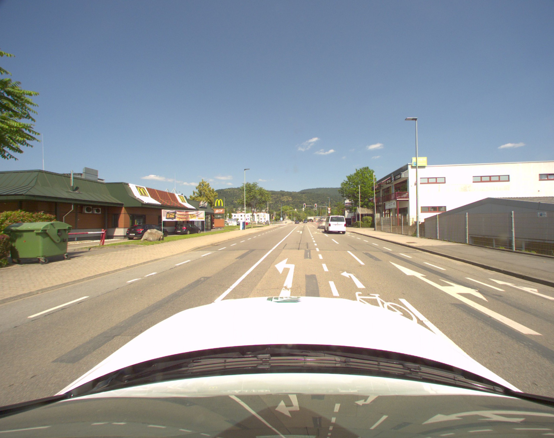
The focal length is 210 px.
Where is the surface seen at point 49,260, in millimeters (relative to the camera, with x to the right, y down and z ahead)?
(-8084, 1466, 7230)

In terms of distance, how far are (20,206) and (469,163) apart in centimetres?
4645

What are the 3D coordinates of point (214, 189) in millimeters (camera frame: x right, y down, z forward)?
(-18300, -7822, 57321)

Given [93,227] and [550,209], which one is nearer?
[550,209]

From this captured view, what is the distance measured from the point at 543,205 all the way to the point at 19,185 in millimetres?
33594

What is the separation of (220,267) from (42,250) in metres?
6.20

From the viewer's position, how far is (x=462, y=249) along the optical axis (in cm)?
947

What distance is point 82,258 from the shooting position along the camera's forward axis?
324 inches

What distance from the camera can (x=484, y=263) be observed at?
6909mm

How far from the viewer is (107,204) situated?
1815 cm

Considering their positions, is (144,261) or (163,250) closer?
(144,261)

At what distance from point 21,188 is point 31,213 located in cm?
248

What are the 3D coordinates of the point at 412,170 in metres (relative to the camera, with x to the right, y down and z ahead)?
(18.41, -6.57, 28.95)

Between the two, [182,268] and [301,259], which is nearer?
[182,268]

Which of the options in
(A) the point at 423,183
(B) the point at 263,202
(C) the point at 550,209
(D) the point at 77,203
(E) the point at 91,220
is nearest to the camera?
(C) the point at 550,209

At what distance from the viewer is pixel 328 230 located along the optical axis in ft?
72.2

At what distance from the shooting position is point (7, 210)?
15.1 metres

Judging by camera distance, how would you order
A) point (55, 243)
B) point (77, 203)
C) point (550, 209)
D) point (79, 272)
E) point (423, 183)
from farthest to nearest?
1. point (423, 183)
2. point (77, 203)
3. point (550, 209)
4. point (55, 243)
5. point (79, 272)

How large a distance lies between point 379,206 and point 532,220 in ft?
94.0

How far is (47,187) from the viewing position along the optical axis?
14968mm

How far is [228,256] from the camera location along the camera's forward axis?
889 centimetres

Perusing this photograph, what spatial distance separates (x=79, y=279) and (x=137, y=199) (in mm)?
16666

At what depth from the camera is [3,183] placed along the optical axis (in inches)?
578
